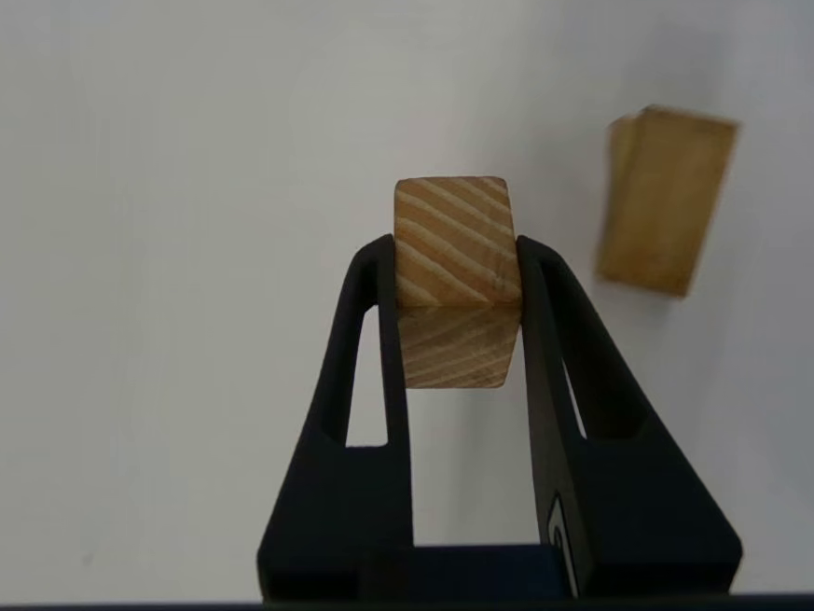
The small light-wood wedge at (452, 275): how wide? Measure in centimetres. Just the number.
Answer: 2.4
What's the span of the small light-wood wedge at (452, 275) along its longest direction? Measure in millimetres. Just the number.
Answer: 46
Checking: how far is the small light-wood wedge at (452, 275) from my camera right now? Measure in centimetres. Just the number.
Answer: 11.7
